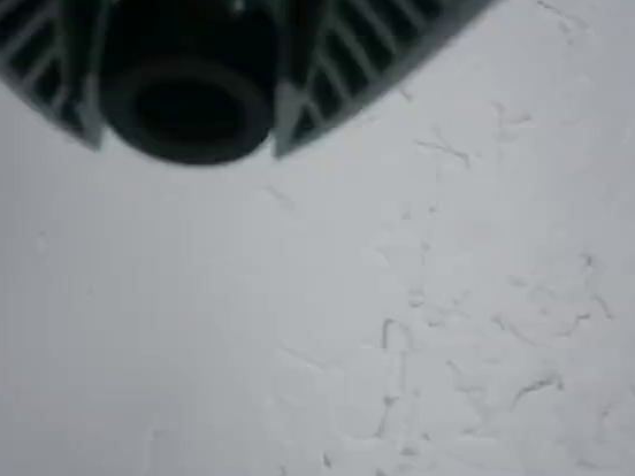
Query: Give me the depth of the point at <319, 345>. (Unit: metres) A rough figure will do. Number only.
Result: 0.23
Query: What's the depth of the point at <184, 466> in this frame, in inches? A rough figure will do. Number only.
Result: 9
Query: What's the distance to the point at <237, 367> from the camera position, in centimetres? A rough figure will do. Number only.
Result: 23
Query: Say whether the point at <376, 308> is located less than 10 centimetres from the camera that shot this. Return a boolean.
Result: false
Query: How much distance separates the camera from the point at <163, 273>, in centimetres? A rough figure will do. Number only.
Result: 23
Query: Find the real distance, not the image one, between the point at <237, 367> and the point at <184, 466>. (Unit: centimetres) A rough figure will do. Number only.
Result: 5
